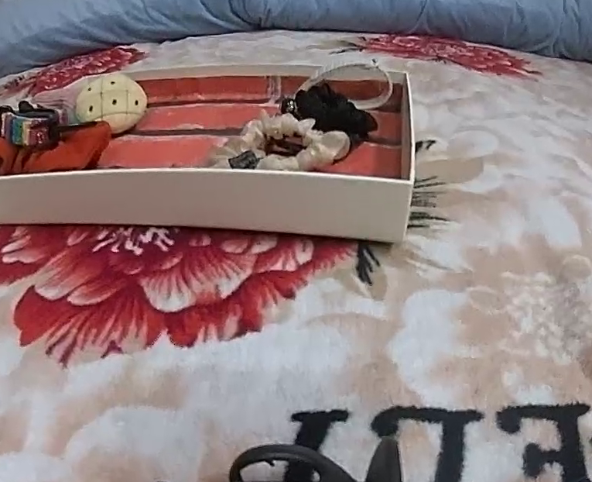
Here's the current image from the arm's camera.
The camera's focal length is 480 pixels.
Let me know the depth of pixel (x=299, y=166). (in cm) 24.8cm
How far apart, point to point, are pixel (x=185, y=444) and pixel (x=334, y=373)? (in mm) 59mm
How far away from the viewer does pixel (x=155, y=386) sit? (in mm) 164mm
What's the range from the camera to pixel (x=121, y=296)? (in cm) 20.9cm
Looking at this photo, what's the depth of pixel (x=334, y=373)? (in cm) 16.6cm
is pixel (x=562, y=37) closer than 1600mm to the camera Yes
